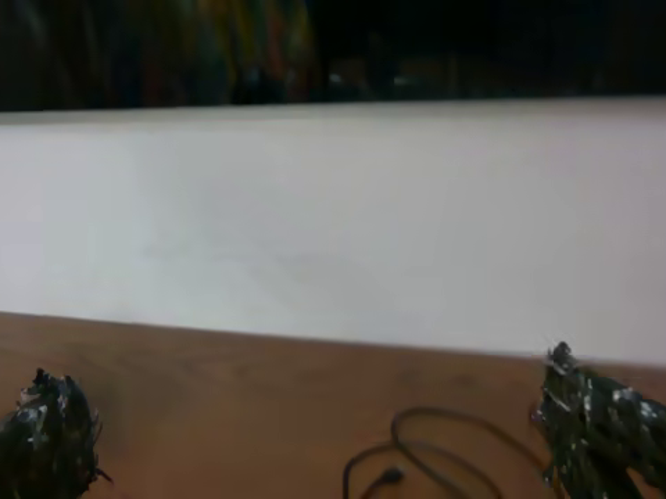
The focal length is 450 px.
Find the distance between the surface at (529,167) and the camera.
63.9 centimetres

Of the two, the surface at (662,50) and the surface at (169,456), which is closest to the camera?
The surface at (169,456)

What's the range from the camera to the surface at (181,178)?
71.5 centimetres

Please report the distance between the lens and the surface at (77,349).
73.2 centimetres

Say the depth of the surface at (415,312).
73.0 centimetres

